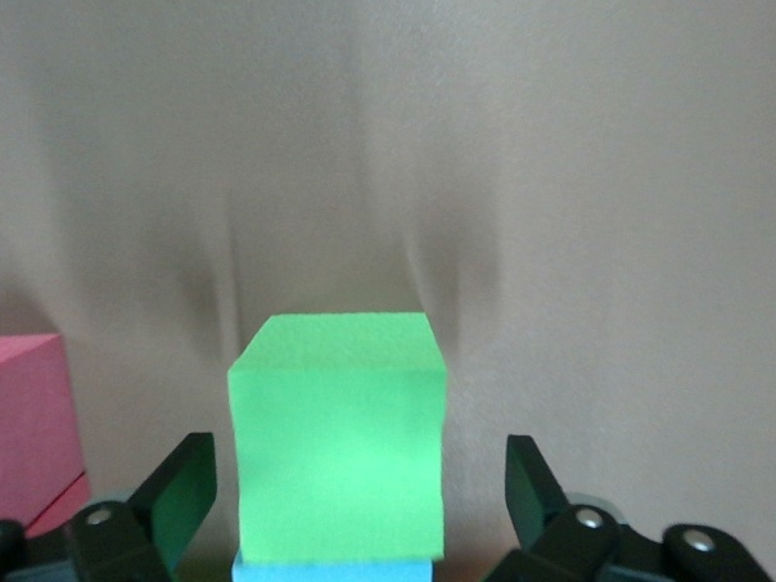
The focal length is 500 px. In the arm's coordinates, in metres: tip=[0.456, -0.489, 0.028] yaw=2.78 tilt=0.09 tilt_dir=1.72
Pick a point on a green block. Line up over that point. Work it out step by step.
Green block: at (337, 447)
Spot straight below the gripper: (360, 467)
Error right in the image ≈ -0.004 m
Error up in the image ≈ 0.025 m
Image right, in the arm's axes = (cos(yaw), sin(yaw)) = (cos(2.78), sin(2.78)) = (-0.935, 0.354)
Image up, in the arm's axes = (-sin(yaw), cos(yaw)) = (-0.354, -0.935)
Move = error right × image right + error up × image up = -0.004 × (-0.935, 0.354) + 0.025 × (-0.354, -0.935) = (-0.005, -0.025) m
Target = tip + move = (0.456, -0.489) + (-0.005, -0.025) = (0.451, -0.514) m
Length of the move = √((-0.005)² + (-0.025)²) = 0.025 m
Lined up before moving (within 0.02 m)? 0.025 ≥ 0.02, so no
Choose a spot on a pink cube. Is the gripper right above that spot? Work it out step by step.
Pink cube: at (22, 428)
Spot straight below the gripper: (360, 467)
Error right in the image ≈ -0.114 m
Error up in the image ≈ 0.015 m
Image right, in the arm's axes = (cos(yaw), sin(yaw)) = (cos(2.78), sin(2.78)) = (-0.935, 0.354)
Image up, in the arm's axes = (-sin(yaw), cos(yaw)) = (-0.354, -0.935)
Move = error right × image right + error up × image up = -0.114 × (-0.935, 0.354) + 0.015 × (-0.354, -0.935) = (0.101, -0.054) m
Target = tip + move = (0.456, -0.489) + (0.101, -0.054) = (0.557, -0.543) m
Length of the move = √(0.101² + (-0.054)²) = 0.115 m
Lined up (within 0.02 m)? 0.115 ≥ 0.02, so no
